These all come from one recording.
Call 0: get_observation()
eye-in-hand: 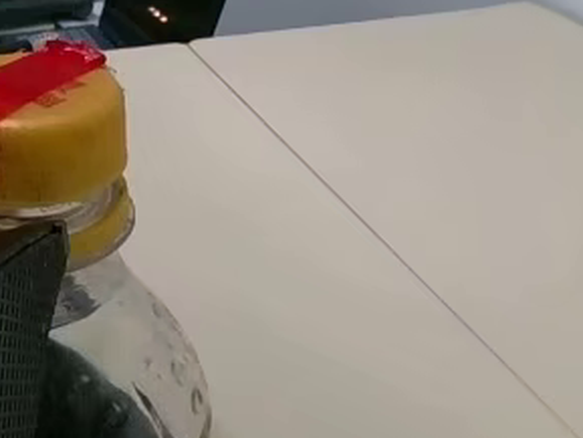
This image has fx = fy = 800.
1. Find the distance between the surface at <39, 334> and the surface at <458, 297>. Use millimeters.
~369 millimetres.
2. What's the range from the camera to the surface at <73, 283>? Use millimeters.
~124 millimetres.
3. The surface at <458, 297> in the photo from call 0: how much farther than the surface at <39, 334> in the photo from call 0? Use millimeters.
~347 millimetres.
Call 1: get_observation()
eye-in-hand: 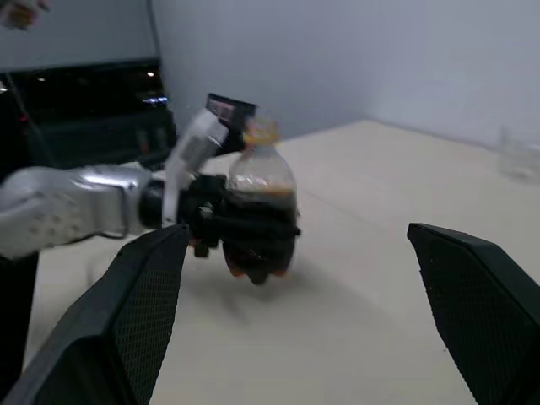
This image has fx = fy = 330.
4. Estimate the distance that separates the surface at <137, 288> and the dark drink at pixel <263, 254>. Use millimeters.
~240 millimetres.
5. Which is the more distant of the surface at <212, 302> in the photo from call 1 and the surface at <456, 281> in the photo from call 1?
The surface at <212, 302> in the photo from call 1.
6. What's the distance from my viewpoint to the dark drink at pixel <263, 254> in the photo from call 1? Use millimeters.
~302 millimetres.
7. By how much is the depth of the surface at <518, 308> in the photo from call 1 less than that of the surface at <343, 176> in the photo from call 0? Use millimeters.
483 millimetres.
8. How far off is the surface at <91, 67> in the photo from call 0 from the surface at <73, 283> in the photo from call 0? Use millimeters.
~34 millimetres.
